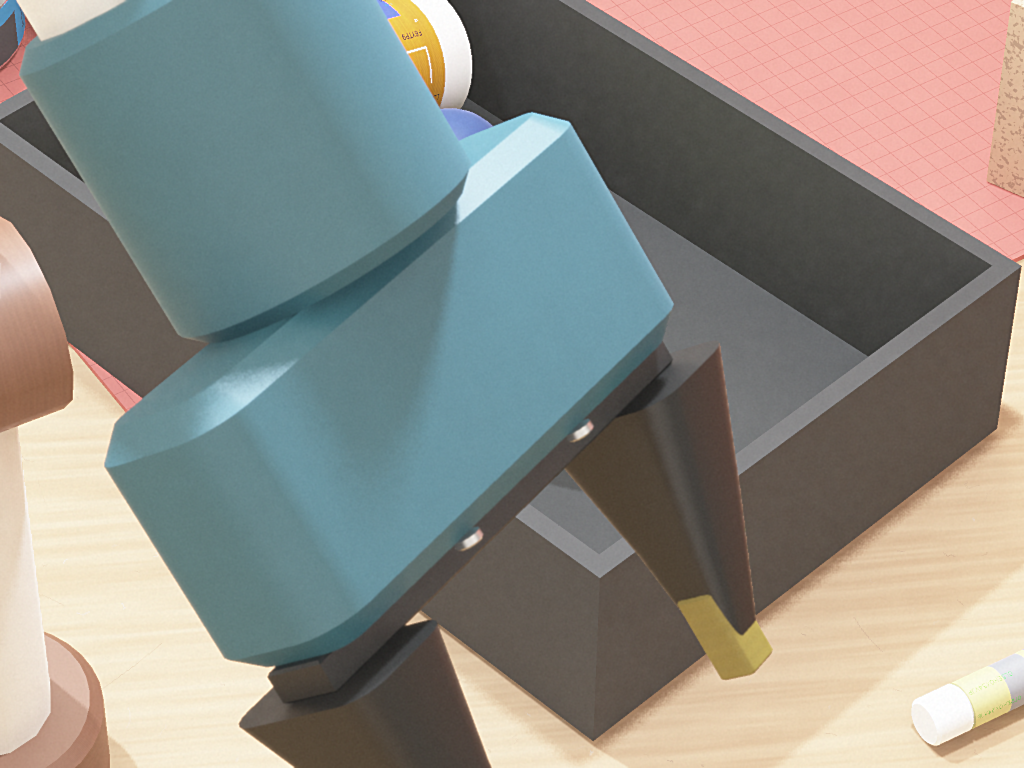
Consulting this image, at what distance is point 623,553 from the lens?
1.029m

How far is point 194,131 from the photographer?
52.4 centimetres

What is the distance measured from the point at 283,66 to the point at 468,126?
25.64 inches

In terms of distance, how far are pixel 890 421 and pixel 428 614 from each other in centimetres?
16.3

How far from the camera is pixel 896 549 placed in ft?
3.733

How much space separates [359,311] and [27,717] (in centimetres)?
51.3

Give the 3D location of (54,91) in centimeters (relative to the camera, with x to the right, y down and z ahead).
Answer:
(-7.1, -4.5, 53.2)

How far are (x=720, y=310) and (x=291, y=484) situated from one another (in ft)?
2.311

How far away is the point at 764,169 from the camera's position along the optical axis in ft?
3.896

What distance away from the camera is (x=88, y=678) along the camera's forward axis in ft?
3.437

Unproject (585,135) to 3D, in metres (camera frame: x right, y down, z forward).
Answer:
(0.027, -0.091, 1.255)

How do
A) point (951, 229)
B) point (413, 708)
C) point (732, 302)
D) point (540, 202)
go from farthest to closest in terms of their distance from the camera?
1. point (732, 302)
2. point (951, 229)
3. point (540, 202)
4. point (413, 708)

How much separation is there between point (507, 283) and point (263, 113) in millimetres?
58

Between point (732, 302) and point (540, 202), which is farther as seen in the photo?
point (732, 302)

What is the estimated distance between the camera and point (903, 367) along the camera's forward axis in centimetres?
109.9

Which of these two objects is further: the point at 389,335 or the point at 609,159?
the point at 609,159

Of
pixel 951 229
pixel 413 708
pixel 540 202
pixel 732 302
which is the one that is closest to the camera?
pixel 413 708

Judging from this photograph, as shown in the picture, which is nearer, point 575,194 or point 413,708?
point 413,708

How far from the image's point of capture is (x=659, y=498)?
0.591 m

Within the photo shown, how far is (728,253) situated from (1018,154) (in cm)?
11.7

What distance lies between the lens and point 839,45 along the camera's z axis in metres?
1.329

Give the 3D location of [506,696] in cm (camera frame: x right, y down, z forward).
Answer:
(-0.2, 10.0, 108.9)

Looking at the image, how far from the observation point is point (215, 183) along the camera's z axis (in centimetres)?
52.6
